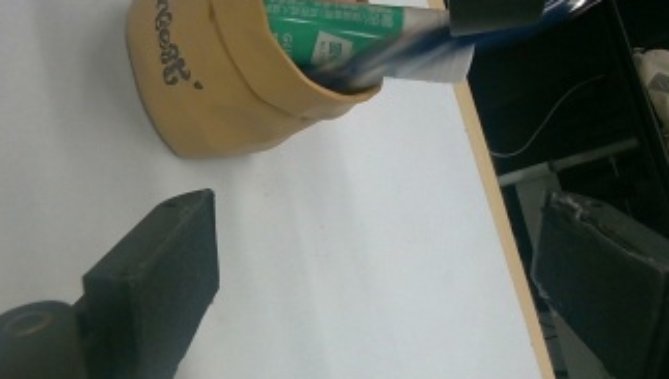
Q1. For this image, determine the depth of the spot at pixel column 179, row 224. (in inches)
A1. 3.1

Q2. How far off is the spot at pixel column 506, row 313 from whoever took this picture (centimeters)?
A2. 37.2

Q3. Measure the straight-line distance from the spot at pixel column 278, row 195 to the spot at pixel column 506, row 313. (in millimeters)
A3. 248

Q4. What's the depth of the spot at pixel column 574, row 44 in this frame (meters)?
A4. 1.498

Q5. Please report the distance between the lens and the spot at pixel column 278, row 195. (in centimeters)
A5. 22.3

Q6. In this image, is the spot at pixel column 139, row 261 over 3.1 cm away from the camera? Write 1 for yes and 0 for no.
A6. 1

